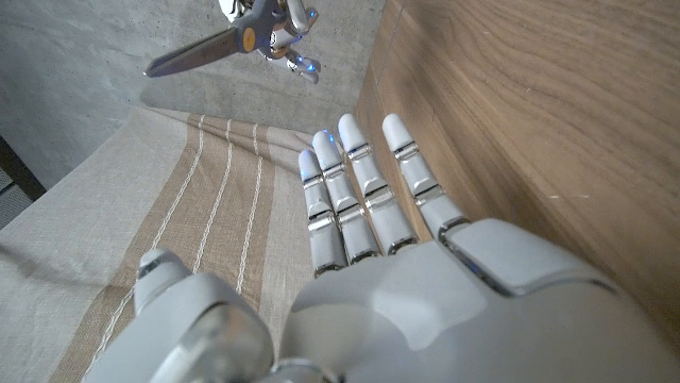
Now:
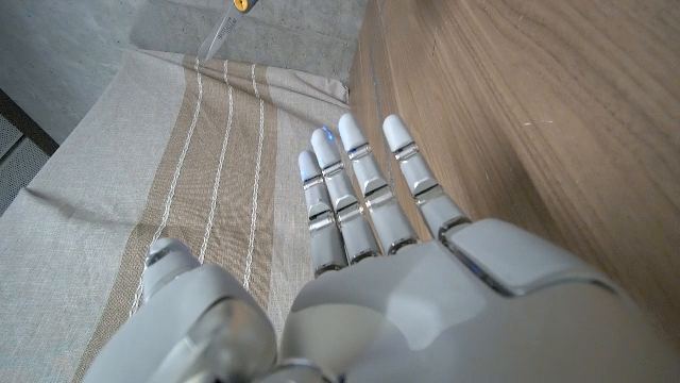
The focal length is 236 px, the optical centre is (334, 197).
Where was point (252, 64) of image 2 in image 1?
[254, 124]
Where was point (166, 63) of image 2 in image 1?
[171, 120]
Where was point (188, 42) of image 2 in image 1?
[195, 102]
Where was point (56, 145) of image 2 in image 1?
[43, 193]
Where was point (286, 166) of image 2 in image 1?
[280, 223]
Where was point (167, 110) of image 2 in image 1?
[164, 163]
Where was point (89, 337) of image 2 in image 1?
out of view
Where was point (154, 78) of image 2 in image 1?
[156, 133]
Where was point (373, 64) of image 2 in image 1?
[371, 128]
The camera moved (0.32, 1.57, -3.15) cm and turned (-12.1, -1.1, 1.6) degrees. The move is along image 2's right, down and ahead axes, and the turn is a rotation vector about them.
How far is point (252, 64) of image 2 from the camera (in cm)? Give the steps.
Same point in image 1: (254, 124)
Lens distortion: small, but non-square pixels can throw off triangulation
Depth by eye ≈ 97.8 cm
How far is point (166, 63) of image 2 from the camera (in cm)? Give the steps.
Same point in image 1: (171, 120)
Lens distortion: small, but non-square pixels can throw off triangulation
Depth by eye ≈ 89.3 cm
